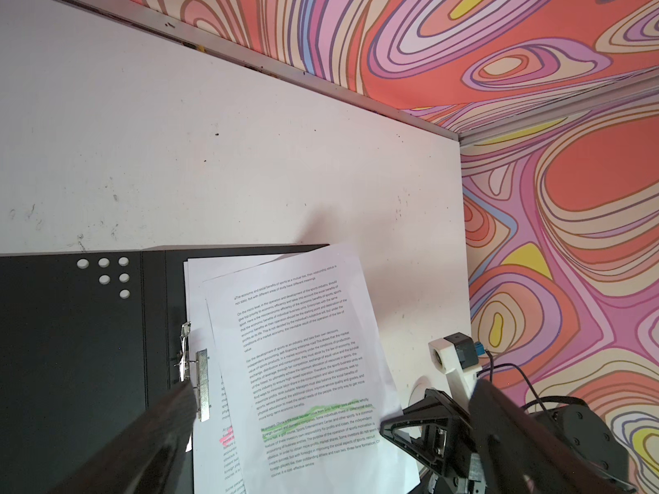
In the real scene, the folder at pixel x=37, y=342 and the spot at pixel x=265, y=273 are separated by 21.5cm, point to point.
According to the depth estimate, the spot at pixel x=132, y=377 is 27.1cm from the camera.
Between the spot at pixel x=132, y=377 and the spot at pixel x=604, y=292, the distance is 87.6cm.
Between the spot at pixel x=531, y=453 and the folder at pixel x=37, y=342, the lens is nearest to the spot at pixel x=531, y=453.
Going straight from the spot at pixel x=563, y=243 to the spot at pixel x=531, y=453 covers 78.9cm.
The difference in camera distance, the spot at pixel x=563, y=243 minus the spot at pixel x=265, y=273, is 30.2cm.
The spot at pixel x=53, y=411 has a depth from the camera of 23.5cm.
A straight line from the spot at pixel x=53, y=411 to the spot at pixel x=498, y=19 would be 65.8cm long.
